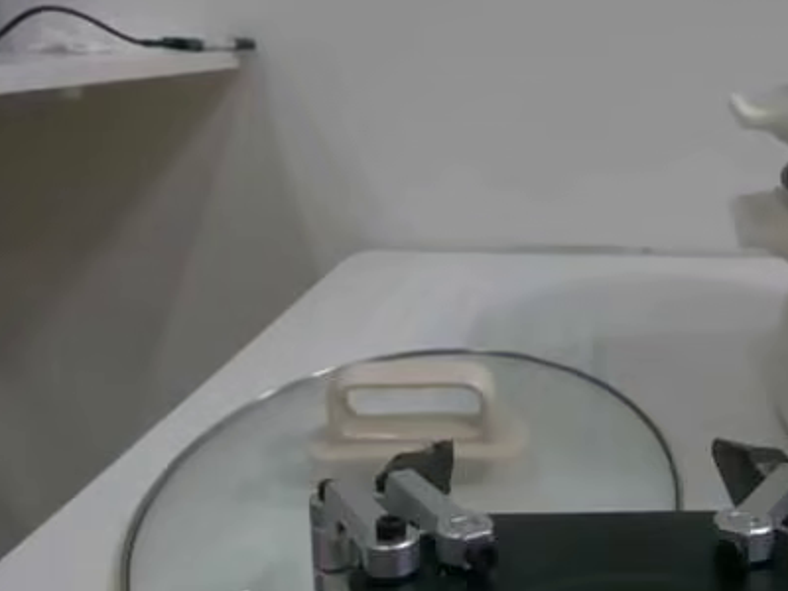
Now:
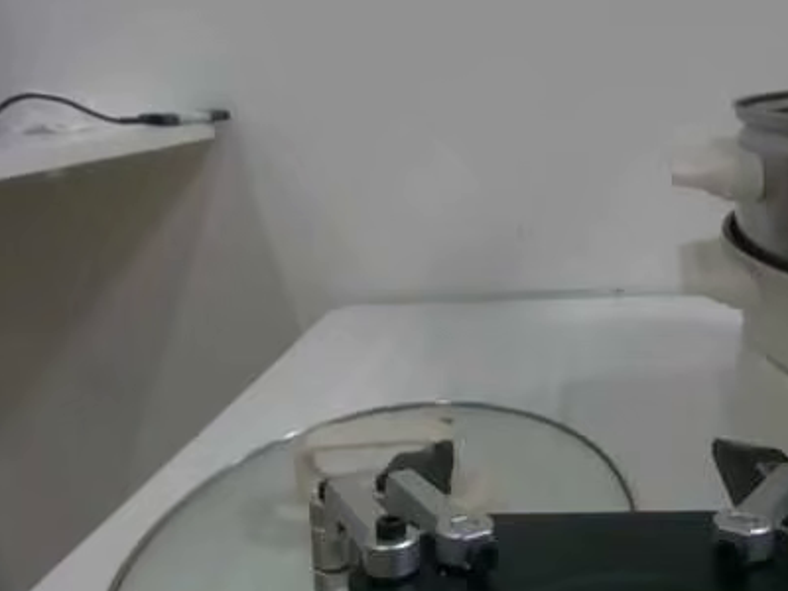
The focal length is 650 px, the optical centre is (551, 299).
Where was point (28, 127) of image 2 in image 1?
[45, 45]
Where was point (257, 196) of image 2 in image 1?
[280, 131]
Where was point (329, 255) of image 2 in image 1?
[352, 197]
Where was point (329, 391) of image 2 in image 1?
[353, 333]
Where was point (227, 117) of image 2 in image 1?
[253, 46]
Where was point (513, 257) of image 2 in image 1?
[541, 208]
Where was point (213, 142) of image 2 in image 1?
[237, 72]
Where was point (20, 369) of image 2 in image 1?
[33, 298]
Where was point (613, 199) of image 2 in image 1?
[649, 154]
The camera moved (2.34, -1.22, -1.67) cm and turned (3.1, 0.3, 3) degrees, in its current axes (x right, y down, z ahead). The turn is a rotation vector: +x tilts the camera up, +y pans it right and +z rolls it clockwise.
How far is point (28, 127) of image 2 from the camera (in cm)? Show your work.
Match in image 1: (45, 45)
Lens distortion: too large to triangulate
Depth ≈ 68.0 cm
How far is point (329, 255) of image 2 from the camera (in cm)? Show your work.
Match in image 1: (352, 197)
Lens distortion: small
With the camera's turn undone = (352, 197) rotated by (-3.1, -0.3, -3) degrees = (345, 243)
Parallax in x = 345 - 329 = 16 px
Pixels from centre = 345 - 551 = -206 px
Depth = (focal length * move right - pixels from centre * move ahead) / parallax = (650 * 2.34 - (-206) * (-1.67)) / 16 = (1521 - 344.02) / 16 = 1176.98 / 16 = 73.6 cm
